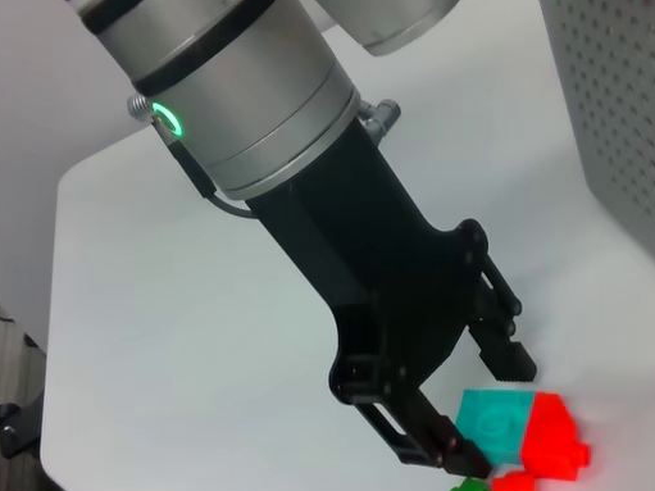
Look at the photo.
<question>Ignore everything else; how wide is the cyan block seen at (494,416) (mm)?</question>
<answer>28</answer>
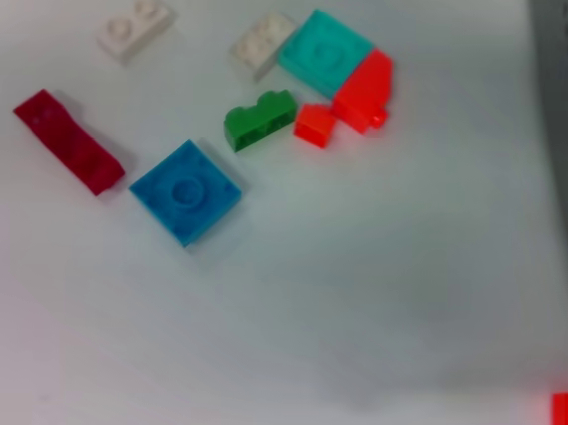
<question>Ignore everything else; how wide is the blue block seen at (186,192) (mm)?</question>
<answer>30</answer>
